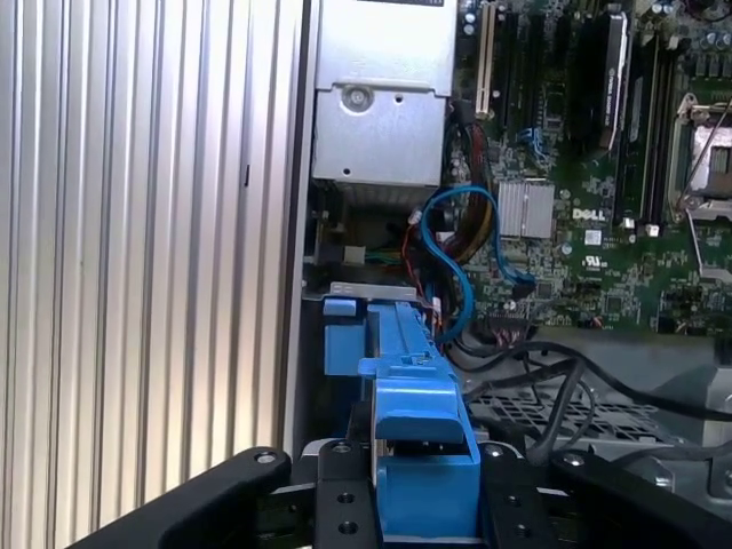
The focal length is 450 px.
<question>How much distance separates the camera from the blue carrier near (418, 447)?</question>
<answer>Roughly 10.7 centimeters.</answer>
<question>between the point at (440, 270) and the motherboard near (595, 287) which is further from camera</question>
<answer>The farther one is the motherboard near (595, 287).</answer>
